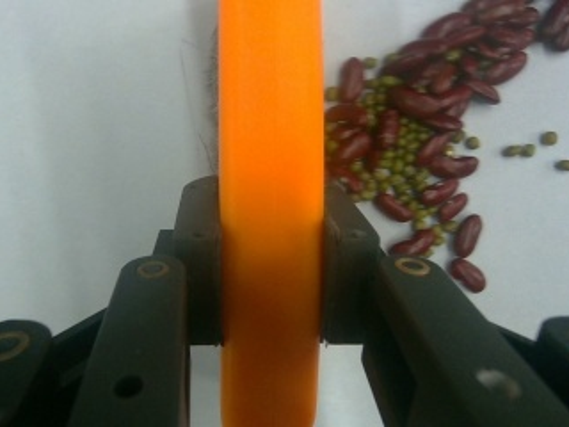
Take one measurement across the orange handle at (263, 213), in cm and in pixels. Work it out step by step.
Actual size ≈ 2.0 cm
Edge pixels: (219, 213), (322, 213)
Size in pixels = 322 - 219 = 103 px
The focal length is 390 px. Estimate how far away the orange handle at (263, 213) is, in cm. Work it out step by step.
Distance from the camera = focal length · actual size / size in pixels = 390 · 2.0 / 103 = 7.6 cm
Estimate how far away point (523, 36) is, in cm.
13.5
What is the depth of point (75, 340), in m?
0.07
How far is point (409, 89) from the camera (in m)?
0.14
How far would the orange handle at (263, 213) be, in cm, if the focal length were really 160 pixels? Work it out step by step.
Distance from the camera = focal length · actual size / size in pixels = 160 · 2.0 / 103 = 3.1 cm
